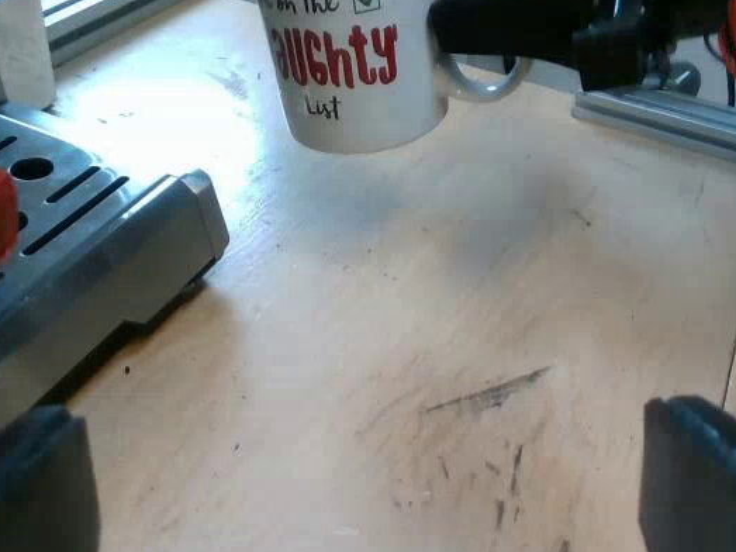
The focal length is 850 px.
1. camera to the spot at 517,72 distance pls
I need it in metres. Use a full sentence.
The distance between the lens and the spot at 517,72 is 0.36 m.
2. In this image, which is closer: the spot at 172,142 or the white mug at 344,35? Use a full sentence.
Between the spot at 172,142 and the white mug at 344,35, the one that comes first in depth is the white mug at 344,35.
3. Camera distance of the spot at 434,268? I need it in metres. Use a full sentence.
The z-distance from the camera to the spot at 434,268 is 0.45 m.
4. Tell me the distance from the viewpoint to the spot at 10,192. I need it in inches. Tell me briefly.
The spot at 10,192 is at a depth of 6 in.
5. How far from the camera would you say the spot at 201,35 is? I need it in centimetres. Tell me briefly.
The spot at 201,35 is at a depth of 64 cm.
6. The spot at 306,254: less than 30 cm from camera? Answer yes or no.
No.
